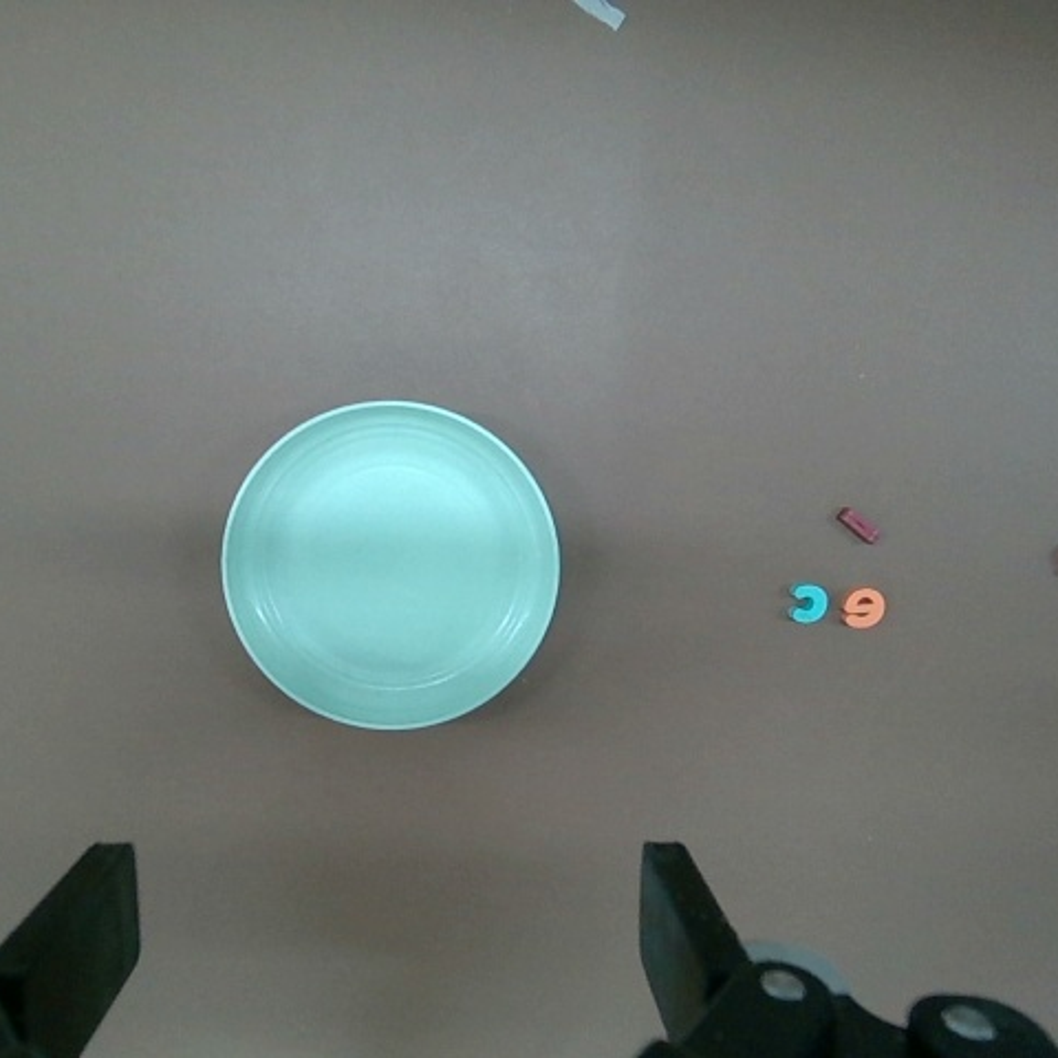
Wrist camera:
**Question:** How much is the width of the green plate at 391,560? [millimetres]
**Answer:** 197 mm

